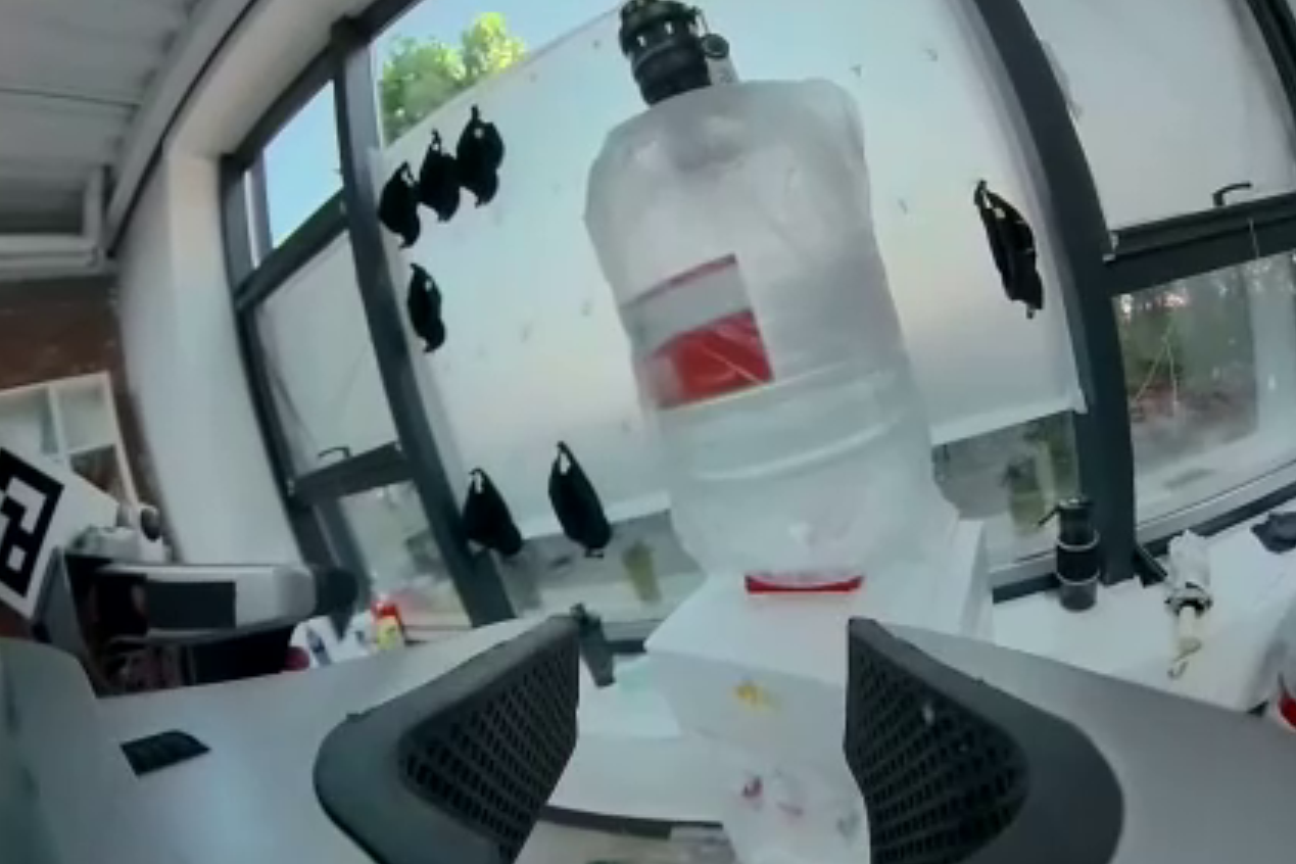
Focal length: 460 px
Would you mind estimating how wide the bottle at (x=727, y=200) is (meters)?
About 0.222 m.
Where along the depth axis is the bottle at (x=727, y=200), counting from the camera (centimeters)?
About 33.2 cm.
